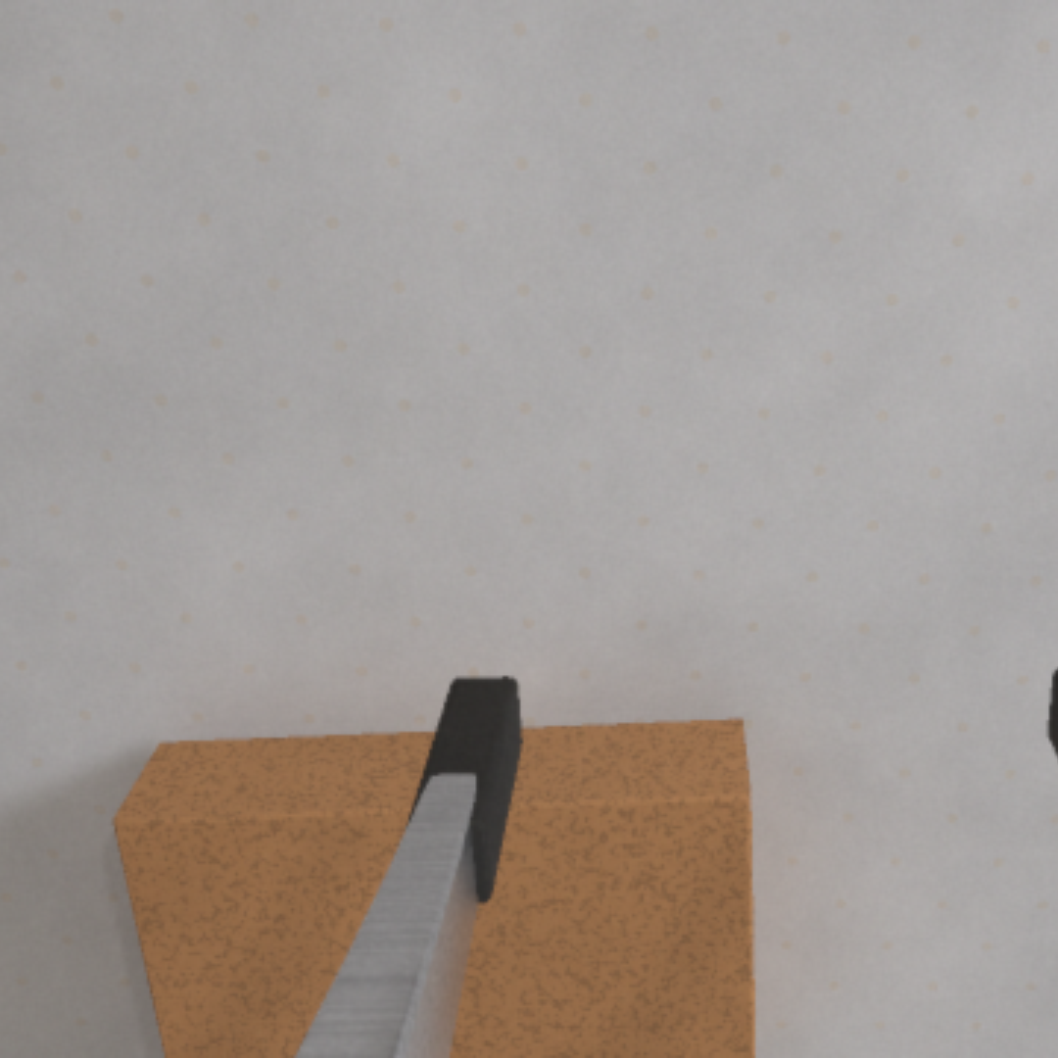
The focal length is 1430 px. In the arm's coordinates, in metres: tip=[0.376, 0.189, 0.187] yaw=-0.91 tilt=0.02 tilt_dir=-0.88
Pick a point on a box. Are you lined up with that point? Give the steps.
Box: at (556, 938)
Where the gripper would land: (741, 444)
Error right in the image ≈ -0.040 m
Error up in the image ≈ -0.093 m
Image right, in the arm's axes = (cos(yaw), sin(yaw)) = (cos(-0.91), sin(-0.91)) = (0.614, -0.790)
Image up, in the arm's axes = (-sin(yaw), cos(yaw)) = (0.790, 0.614)
Move = error right × image right + error up × image up = -0.040 × (0.614, -0.790) + (-0.093) × (0.790, 0.614) = (-0.098, -0.026) m
Goal = tip + move = (0.376, 0.189) + (-0.098, -0.026) = (0.278, 0.163) m
Length of the move = √((-0.098)² + (-0.026)²) = 0.101 m
Lined up (within 0.02 m)? 0.101 ≥ 0.02, so no
